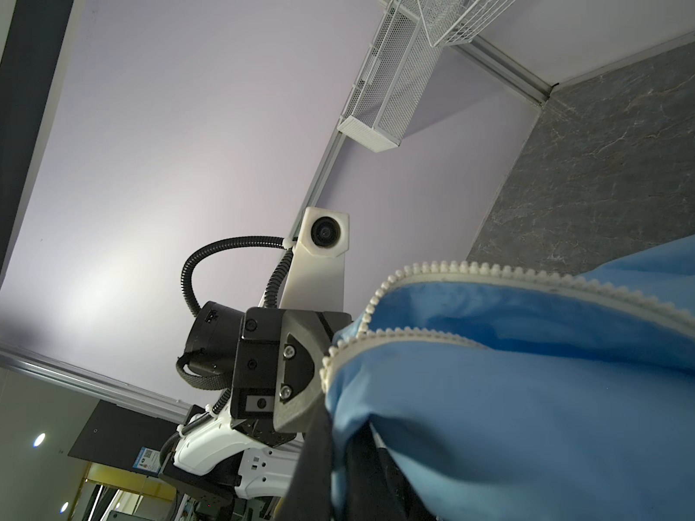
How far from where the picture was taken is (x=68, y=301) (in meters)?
0.642

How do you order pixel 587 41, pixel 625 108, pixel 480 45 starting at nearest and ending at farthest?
pixel 625 108, pixel 587 41, pixel 480 45

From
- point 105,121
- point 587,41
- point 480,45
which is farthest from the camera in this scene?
point 480,45

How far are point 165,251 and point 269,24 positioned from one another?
508mm

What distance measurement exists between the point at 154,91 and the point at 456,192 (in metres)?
0.695

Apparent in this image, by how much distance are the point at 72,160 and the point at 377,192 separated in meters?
0.656

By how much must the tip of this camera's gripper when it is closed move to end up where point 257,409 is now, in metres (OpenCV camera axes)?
(-0.046, 0.030, 0.068)

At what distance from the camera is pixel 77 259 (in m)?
0.627

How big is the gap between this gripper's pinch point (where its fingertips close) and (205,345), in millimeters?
179

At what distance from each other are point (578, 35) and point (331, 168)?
0.493m

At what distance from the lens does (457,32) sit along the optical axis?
0.423 m

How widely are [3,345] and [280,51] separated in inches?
34.30

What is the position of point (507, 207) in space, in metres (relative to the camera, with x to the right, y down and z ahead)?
(0.336, -0.106, 0.627)

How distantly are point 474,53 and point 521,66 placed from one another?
0.111m

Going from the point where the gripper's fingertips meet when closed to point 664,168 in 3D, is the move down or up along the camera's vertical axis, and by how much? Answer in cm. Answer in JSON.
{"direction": "up", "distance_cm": 15.8}

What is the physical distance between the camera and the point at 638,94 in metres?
0.454

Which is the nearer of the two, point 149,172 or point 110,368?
point 149,172

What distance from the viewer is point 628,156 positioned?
431mm

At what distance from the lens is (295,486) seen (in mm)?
62

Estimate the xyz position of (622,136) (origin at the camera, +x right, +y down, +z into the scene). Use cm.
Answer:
(41.5, -17.6, 45.1)

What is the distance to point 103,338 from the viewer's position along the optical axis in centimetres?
66.8

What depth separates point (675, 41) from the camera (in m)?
0.435

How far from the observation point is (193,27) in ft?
1.856

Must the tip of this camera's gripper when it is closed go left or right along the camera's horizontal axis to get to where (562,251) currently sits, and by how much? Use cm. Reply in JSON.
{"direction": "right", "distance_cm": 34.1}

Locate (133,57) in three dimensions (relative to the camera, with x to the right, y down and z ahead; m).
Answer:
(-0.433, -0.384, 0.563)

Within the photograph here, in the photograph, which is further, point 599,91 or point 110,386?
point 110,386

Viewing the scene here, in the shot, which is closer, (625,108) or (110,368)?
(625,108)
